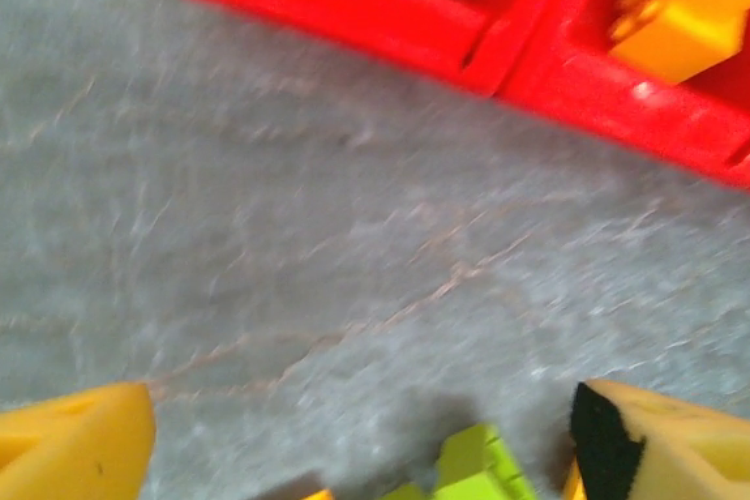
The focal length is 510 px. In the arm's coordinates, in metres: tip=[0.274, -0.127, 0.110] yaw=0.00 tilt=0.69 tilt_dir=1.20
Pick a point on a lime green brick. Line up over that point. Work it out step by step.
Lime green brick: pixel (481, 486)
Going straight down, the gripper lands at: (283, 363)
Offset right in the image: about 0.060 m
Offset up in the image: about -0.038 m
Image right, in the arm's axes = (cos(yaw), sin(yaw)) = (cos(0.00), sin(0.00)) = (1.000, 0.000)
Image up, in the arm's axes = (-sin(yaw), cos(yaw)) = (0.000, 1.000)
Move = offset right * image right + offset up * image up = 0.060 * (1.000, 0.000) + (-0.038) * (0.000, 1.000) = (0.060, -0.038) m
Goal = tip + move = (0.274, -0.127) + (0.060, -0.038) = (0.334, -0.165) m
Distance to move = sqrt(0.060^2 + (-0.038)^2) = 0.071 m
Already lined up (within 0.02 m)? 0.071 >= 0.02, so no
